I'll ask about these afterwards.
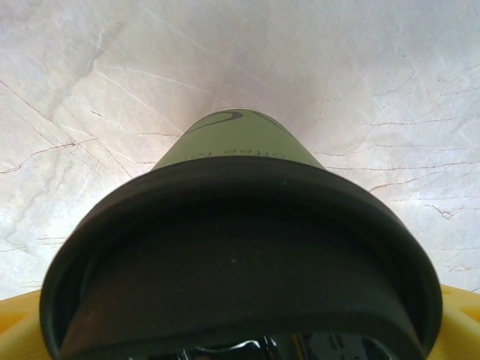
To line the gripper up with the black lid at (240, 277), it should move 0 centimetres left and 4 centimetres up.
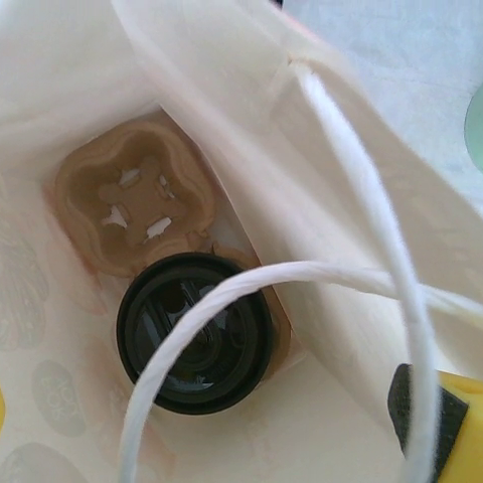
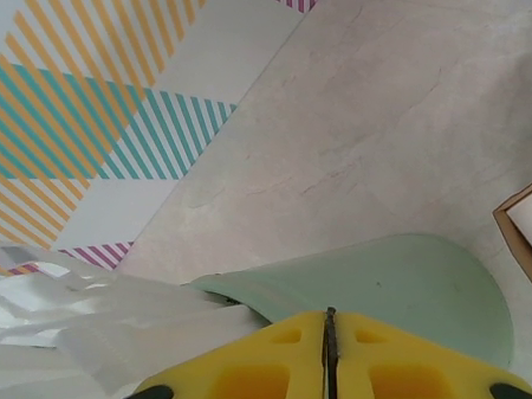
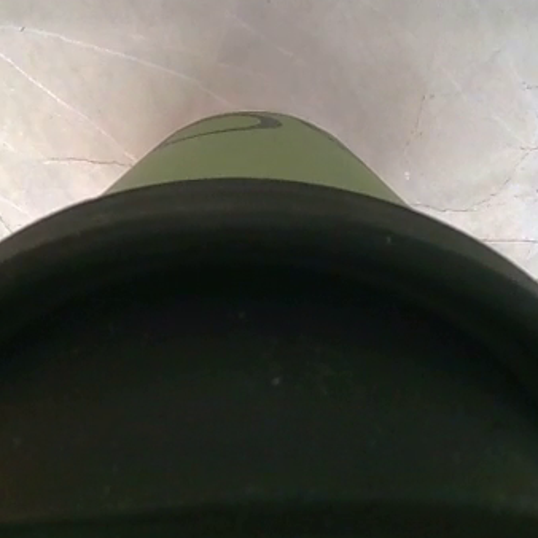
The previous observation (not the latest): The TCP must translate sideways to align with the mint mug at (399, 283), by 3 centimetres right.
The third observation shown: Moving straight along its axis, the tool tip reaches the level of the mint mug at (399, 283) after 8 centimetres.
